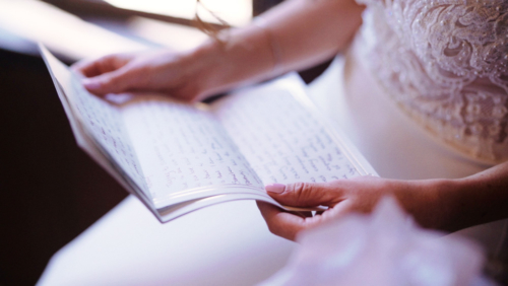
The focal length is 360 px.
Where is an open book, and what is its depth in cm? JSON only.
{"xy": [205, 143], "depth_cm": 29.2}
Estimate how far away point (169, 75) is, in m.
0.367
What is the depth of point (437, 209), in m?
0.244
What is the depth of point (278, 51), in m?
0.395
